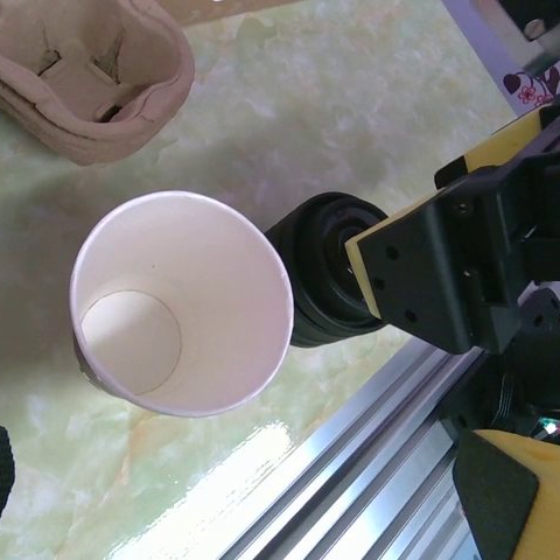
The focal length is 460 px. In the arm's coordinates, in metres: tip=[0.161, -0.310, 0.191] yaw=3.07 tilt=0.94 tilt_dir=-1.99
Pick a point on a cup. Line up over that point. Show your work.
Cup: at (183, 306)
Going straight down, the gripper lands at: (96, 436)
Error right in the image ≈ 0.038 m
Error up in the image ≈ 0.072 m
Image right, in the arm's axes = (cos(yaw), sin(yaw)) = (cos(3.07), sin(3.07)) = (-0.997, 0.072)
Image up, in the arm's axes = (-sin(yaw), cos(yaw)) = (-0.072, -0.997)
Move = error right · image right + error up · image up = 0.038 · (-0.997, 0.072) + 0.072 · (-0.072, -0.997) = (-0.043, -0.069) m
New position = tip + move = (0.161, -0.310) + (-0.043, -0.069) = (0.118, -0.379) m
Length of the move = √((-0.043)² + (-0.069)²) = 0.081 m
Lined up already (within 0.02 m)? 0.081 ≥ 0.02, so no
